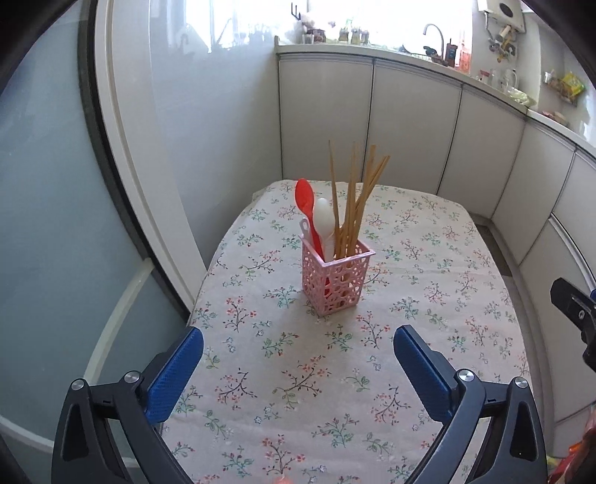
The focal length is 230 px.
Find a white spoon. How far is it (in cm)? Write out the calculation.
Location: (323, 220)
Edge pixels: (324, 198), (324, 256)
Size in the image = 256 - 198 = 58 px
Physical size ≈ 8.1 cm
Depth = focal length * physical size / size in the image = 230 * 8.1 / 58 = 32.1 cm
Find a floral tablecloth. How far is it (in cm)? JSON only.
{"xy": [428, 260], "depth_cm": 41.9}
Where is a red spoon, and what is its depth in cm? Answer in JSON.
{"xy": [306, 197], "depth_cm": 29.3}
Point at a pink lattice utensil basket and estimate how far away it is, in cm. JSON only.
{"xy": [337, 282], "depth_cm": 29.7}
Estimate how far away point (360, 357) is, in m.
0.290
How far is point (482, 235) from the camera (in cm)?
98.6
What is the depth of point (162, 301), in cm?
28.7
